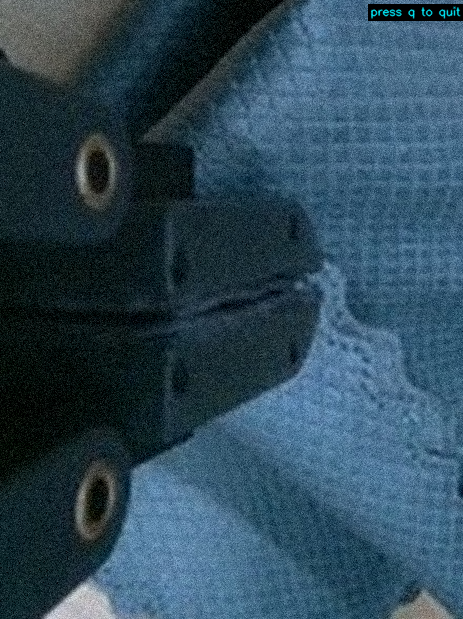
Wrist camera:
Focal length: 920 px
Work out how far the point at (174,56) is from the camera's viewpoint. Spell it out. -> Twelve centimetres.
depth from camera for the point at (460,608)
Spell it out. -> Sixteen centimetres.
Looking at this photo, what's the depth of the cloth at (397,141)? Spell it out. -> Eleven centimetres.
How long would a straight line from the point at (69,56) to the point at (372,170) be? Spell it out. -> Five centimetres.
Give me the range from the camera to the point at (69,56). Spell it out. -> Thirteen centimetres.
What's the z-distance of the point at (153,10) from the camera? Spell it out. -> Thirteen centimetres.
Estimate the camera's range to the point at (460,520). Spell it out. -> Fifteen centimetres.
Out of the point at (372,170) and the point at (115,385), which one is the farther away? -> The point at (372,170).
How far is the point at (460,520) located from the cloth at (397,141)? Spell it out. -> Seven centimetres.
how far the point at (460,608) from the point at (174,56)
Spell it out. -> Ten centimetres.
